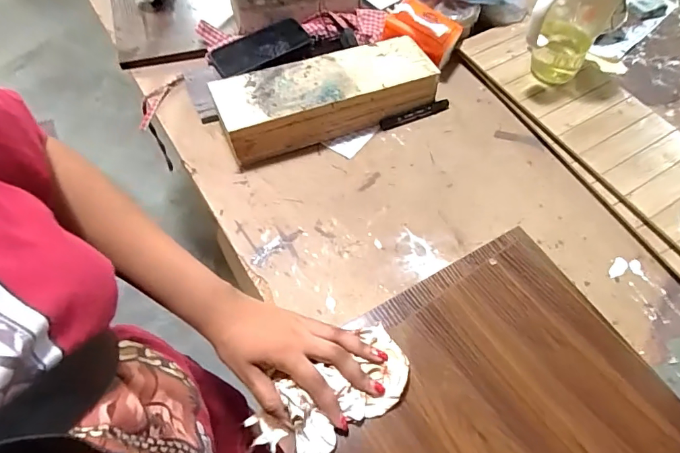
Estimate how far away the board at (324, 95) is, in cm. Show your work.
Edge pixels: (222, 128), (435, 64)
Physical size across the view ≈ 35.0 cm
Apparent size = sqrt((435 - 222)^2 + (128 - 64)^2) = 222 px
Focal length ≈ 430 px
Depth = focal length * physical size / apparent size = 430 * 35.0 / 222 = 67.8 cm
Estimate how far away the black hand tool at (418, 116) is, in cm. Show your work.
Edge pixels: (379, 127), (449, 102)
Physical size across the view ≈ 12.3 cm
Apparent size = sqrt((449 - 379)^2 + (127 - 102)^2) = 74 px
Depth = focal length * physical size / apparent size = 430 * 12.3 / 74 = 71.5 cm
